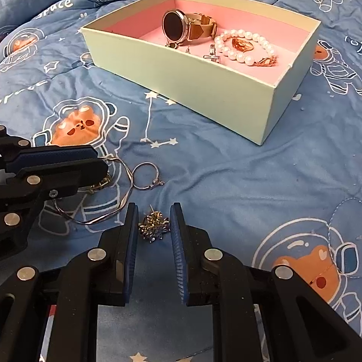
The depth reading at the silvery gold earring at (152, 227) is 0.125 m.
